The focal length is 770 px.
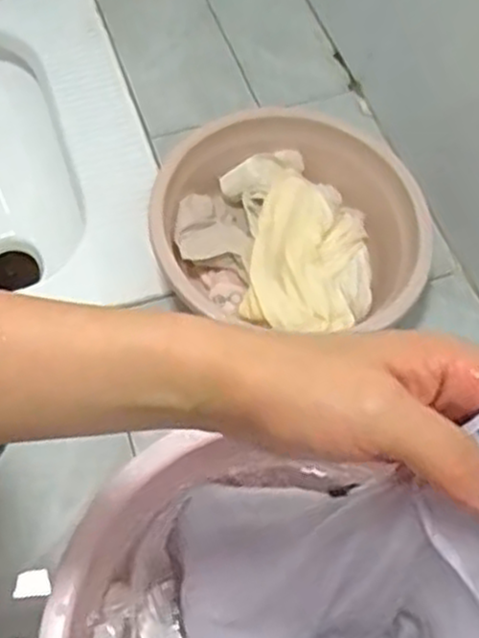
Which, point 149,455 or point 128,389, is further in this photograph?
point 149,455

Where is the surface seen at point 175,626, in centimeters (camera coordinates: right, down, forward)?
(-4.4, 20.0, 53.9)

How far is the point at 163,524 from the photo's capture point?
1.861 ft

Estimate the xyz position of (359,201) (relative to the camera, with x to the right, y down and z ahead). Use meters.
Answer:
(0.150, -0.149, 0.980)

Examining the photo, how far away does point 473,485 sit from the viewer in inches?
10.09

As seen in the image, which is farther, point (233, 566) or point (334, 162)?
point (334, 162)

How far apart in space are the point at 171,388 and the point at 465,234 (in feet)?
2.860

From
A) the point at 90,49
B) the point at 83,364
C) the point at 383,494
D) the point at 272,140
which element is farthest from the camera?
the point at 90,49

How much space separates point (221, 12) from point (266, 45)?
95 mm

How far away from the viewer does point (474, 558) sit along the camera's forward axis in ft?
0.972

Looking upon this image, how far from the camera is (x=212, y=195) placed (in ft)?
3.156

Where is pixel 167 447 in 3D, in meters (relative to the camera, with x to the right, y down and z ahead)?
(-0.050, 0.086, 0.536)

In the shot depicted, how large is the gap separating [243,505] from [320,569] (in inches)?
6.19

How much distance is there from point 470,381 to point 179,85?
1.041 m

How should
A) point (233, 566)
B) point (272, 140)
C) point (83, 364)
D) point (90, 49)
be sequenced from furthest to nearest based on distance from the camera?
1. point (90, 49)
2. point (272, 140)
3. point (233, 566)
4. point (83, 364)

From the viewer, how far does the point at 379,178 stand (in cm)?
95.5

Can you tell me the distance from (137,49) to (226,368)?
974 mm

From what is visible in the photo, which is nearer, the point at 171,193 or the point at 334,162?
the point at 171,193

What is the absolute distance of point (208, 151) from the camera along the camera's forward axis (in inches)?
36.04

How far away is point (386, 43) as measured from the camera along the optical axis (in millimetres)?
1055

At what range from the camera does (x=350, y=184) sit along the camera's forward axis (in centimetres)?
97.5

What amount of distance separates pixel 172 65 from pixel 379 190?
1.387 feet

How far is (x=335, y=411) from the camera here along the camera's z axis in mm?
253
